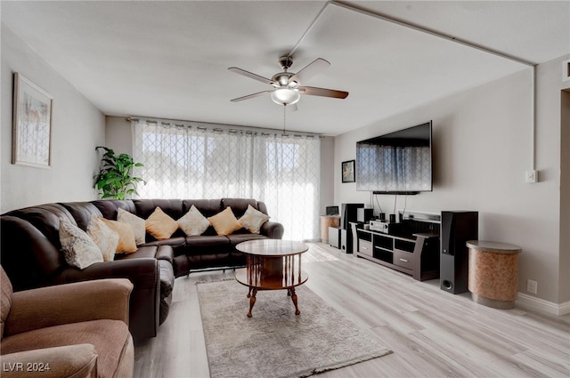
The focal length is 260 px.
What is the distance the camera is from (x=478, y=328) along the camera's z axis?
2.14m

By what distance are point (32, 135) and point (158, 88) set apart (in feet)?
4.50

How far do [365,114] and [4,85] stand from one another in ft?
13.7

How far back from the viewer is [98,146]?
412 centimetres

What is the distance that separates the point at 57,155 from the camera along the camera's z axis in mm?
2832

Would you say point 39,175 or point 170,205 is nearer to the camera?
point 39,175

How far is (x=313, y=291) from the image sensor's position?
2.93 meters

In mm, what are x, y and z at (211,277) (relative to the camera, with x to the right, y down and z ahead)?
(-960, 1163, 3406)

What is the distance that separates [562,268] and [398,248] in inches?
62.0

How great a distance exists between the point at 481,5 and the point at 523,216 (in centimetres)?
208

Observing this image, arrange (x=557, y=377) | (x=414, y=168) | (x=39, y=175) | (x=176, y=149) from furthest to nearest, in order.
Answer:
(x=176, y=149), (x=414, y=168), (x=39, y=175), (x=557, y=377)

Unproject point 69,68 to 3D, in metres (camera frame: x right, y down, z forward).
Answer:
(-2.25, -1.25, 2.72)

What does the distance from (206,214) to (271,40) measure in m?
2.77

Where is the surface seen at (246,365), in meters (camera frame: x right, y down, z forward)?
(-0.25, 1.13, 1.67)

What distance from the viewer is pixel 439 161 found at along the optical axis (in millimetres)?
3582

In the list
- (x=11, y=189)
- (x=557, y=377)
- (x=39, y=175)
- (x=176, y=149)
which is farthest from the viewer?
(x=176, y=149)

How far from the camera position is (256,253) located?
2.39 meters

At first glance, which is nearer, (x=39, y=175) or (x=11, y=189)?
(x=11, y=189)

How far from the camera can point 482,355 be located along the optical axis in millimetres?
1792

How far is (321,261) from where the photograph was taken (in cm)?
421

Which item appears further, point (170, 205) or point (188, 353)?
point (170, 205)

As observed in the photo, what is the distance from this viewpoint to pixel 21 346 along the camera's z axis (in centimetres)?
106

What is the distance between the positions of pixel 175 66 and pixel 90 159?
2230mm
